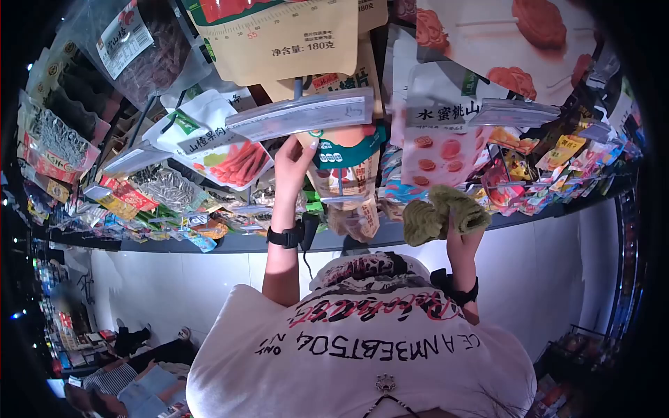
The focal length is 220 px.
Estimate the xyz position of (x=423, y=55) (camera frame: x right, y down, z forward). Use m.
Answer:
(0.115, -0.177, 0.183)

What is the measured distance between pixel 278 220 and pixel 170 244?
168.6 centimetres

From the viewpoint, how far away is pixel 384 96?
0.315 metres

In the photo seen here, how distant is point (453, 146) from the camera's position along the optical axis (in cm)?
26.3

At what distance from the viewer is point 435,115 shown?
217 mm

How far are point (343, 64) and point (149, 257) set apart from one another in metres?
2.363

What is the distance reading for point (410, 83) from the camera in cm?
18.3

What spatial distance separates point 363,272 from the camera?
0.444 meters

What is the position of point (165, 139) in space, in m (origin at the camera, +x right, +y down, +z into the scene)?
(-0.246, -0.106, 0.252)

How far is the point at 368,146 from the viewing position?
0.366 m

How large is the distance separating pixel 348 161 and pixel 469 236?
24.1 centimetres

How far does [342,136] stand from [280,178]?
122 millimetres

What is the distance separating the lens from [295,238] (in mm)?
371

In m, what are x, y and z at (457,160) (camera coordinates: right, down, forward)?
(0.209, -0.075, 0.287)

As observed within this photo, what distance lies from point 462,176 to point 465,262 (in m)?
0.153

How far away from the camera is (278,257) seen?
1.207 ft

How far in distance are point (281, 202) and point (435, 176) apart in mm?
261

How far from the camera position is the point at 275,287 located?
371mm
